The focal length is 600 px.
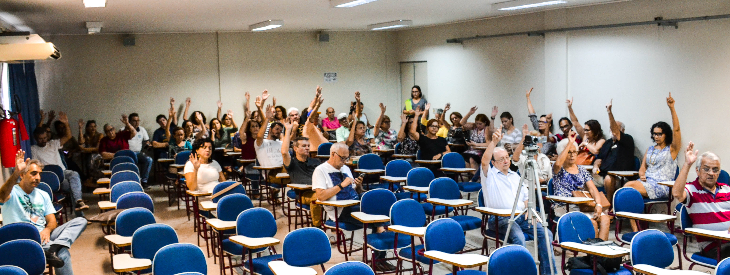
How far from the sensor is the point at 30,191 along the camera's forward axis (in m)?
5.17

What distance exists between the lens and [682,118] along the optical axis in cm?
719

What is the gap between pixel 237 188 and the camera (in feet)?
20.5

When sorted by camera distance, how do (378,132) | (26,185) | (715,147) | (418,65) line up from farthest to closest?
(418,65), (378,132), (715,147), (26,185)

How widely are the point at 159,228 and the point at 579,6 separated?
6474 mm

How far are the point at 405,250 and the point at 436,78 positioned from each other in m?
7.22

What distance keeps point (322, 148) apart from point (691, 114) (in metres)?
4.74

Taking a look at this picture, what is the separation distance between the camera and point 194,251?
4168mm

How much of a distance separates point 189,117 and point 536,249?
852 cm

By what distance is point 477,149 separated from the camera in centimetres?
911

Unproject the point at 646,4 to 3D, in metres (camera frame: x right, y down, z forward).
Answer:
(3.56, -1.68, 7.53)

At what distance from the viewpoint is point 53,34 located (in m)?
10.4

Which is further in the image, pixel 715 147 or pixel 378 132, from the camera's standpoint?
pixel 378 132

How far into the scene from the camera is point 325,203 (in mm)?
5582

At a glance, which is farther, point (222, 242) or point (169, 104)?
point (169, 104)

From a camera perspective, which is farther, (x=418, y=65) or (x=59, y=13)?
(x=418, y=65)

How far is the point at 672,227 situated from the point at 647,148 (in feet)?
6.72

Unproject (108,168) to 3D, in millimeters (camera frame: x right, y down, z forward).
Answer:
(-4168, 505, 9664)

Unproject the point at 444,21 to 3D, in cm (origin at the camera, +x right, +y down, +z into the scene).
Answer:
(141, -208, 1062)

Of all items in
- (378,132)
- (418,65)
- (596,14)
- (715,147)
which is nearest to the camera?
(715,147)

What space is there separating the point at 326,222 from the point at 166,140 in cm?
588

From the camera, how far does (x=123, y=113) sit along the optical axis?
11016 mm

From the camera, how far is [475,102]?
35.3ft
